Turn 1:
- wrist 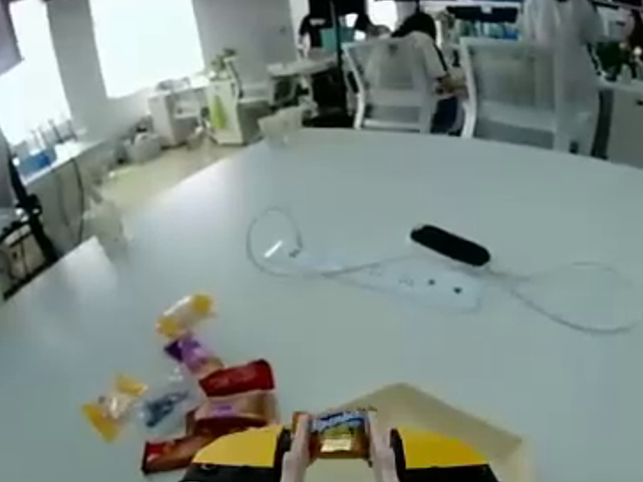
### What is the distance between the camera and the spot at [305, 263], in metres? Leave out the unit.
0.5

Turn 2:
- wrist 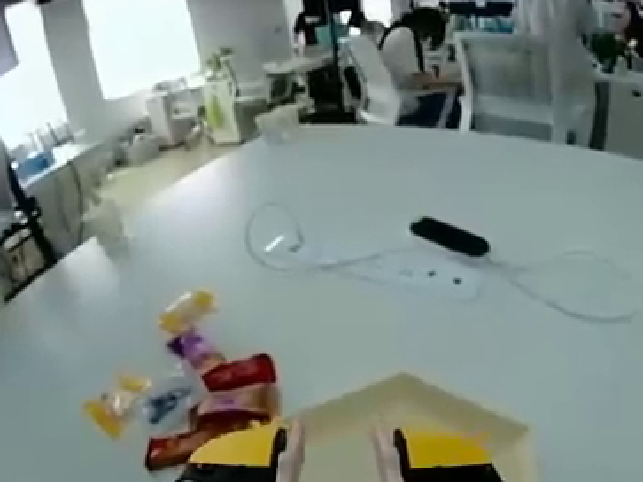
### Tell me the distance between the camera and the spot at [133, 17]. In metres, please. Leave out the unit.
3.9

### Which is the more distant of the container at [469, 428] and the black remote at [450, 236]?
black remote

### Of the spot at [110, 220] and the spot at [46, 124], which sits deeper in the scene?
spot at [46, 124]

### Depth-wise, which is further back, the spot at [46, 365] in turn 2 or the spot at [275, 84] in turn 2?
spot at [275, 84] in turn 2

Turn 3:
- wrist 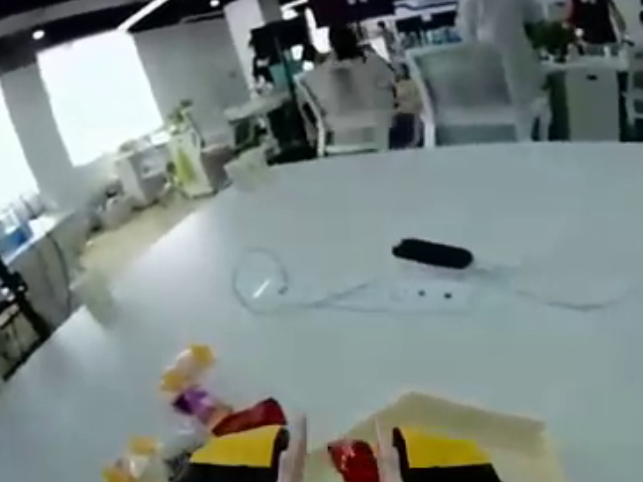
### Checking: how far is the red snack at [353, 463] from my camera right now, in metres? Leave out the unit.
0.1

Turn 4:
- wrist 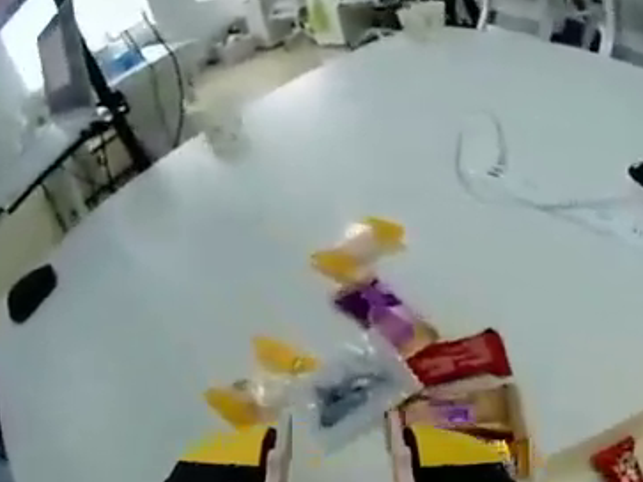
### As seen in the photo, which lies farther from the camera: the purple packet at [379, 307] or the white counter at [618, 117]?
white counter

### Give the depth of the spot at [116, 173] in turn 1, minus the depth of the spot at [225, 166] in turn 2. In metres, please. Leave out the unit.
3.2

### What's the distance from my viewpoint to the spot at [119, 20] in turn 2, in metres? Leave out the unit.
3.8

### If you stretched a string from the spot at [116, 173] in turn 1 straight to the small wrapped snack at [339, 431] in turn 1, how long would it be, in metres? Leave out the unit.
4.8

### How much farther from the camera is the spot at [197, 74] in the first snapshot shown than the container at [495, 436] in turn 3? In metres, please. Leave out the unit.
4.1

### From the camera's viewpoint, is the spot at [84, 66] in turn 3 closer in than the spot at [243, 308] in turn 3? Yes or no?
no

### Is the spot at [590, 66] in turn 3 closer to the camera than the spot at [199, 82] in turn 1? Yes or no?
yes

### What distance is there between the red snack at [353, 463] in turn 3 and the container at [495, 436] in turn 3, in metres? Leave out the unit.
0.2

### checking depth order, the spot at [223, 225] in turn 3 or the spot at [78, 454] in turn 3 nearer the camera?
spot at [78, 454] in turn 3

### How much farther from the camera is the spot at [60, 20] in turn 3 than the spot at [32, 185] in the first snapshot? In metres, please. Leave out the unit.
1.7

